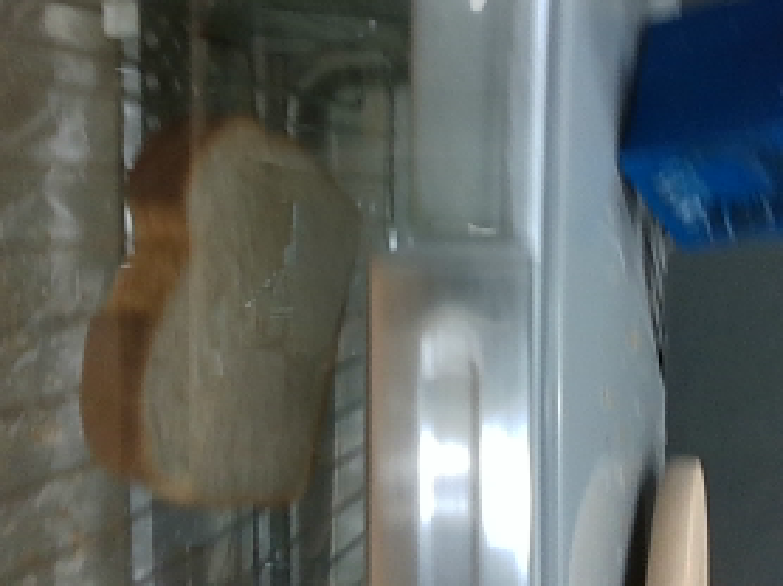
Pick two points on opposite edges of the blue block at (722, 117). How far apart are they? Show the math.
True span ≈ 6.0 cm
Edges: (704, 4), (742, 238)
Span in pixels = sqrt((742 - 704)^2 + (238 - 4)^2) = 237 px
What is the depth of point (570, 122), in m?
0.16
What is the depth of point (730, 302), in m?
0.45
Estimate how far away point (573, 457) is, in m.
0.17
